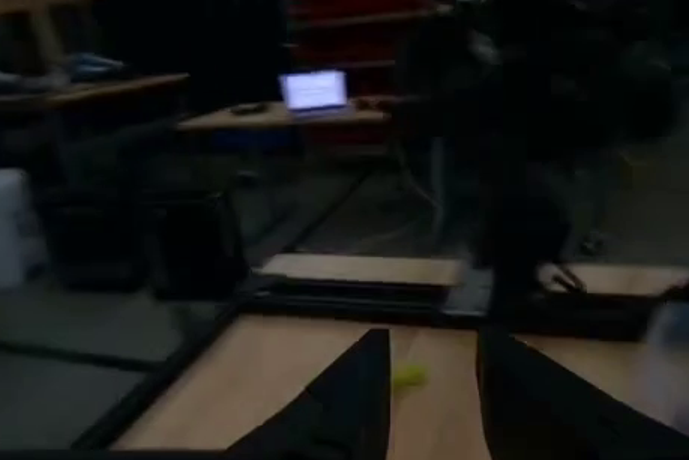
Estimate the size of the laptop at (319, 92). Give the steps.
Actual span ≈ 35.4 cm
Endpoints: (282, 97), (346, 90)
Span in pixels = √((346 − 282)² + (97 − 90)²) = 64 px
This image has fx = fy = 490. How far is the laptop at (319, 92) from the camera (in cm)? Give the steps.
Distance = focal length × actual span / span in pixels = 490 × 35.4 / 64 = 271.0 cm
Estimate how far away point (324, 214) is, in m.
3.264
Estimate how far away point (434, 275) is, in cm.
68.6
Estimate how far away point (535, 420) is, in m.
0.072
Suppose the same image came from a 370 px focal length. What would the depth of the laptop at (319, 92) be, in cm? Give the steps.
Distance = focal length × actual span / span in pixels = 370 × 35.4 / 64 = 204.7 cm
